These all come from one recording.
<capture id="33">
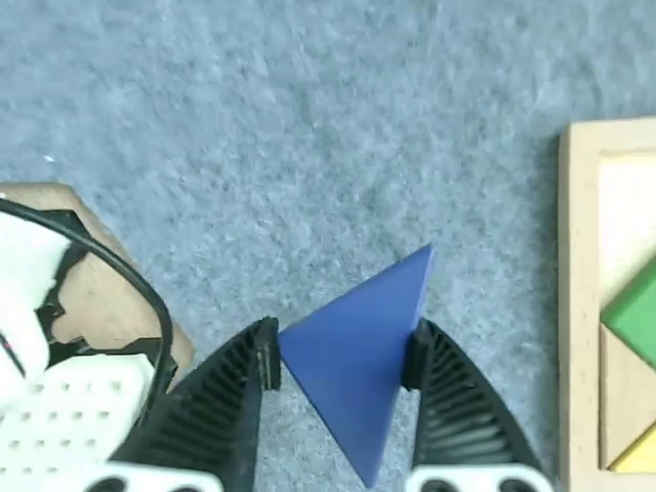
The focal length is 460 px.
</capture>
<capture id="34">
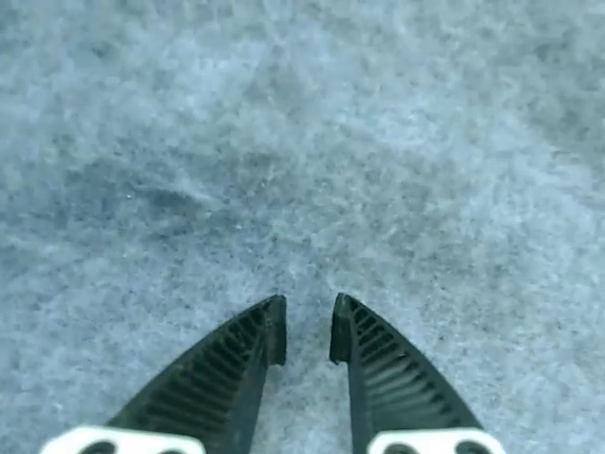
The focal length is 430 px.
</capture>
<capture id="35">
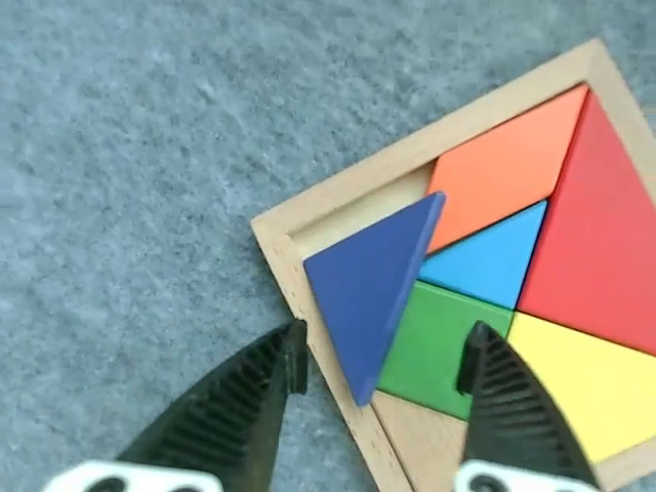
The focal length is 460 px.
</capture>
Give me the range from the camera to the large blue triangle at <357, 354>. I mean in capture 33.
about 12.0 centimeters
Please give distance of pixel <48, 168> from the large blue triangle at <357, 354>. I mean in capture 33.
about 12.5 centimeters
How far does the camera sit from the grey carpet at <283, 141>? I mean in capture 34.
about 12.1 centimeters
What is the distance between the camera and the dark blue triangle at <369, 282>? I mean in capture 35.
about 13.7 centimeters
